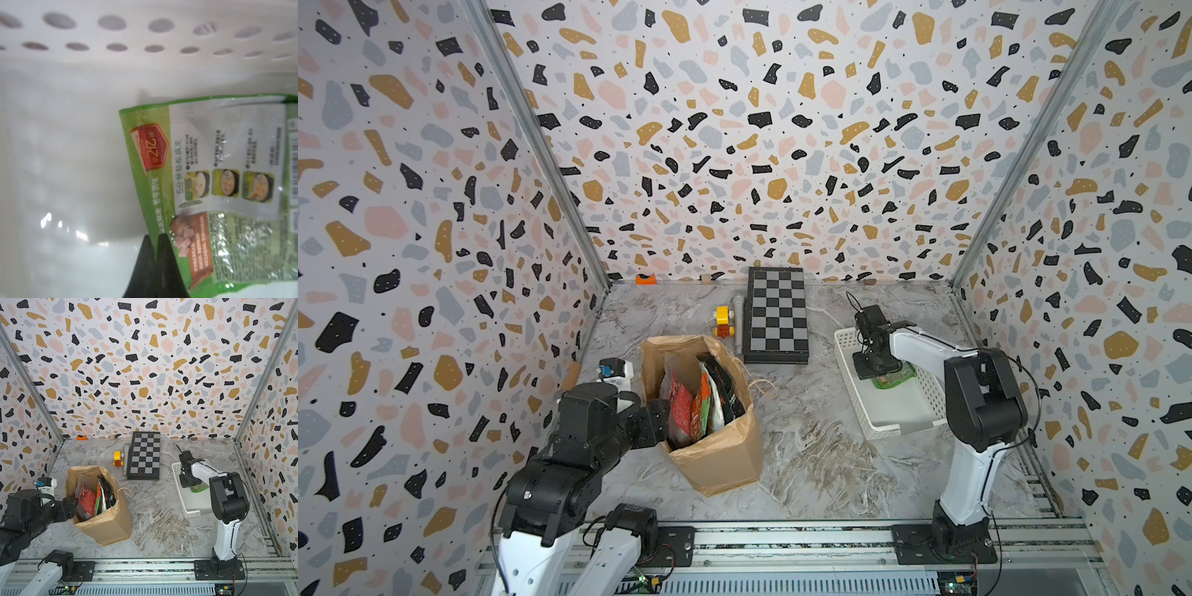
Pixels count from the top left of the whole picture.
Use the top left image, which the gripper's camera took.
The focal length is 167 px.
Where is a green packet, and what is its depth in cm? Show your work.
Location: (230, 160)
Endpoints: (236, 95), (265, 282)
Apparent span = √((265 − 236)² + (282 − 95)²) = 189 px
Physical span ≈ 11.1 cm
Distance = focal length × physical span / apparent span = 167 × 11.1 / 189 = 9.8 cm
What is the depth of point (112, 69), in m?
0.082
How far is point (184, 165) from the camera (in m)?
0.095
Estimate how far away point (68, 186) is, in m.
0.094
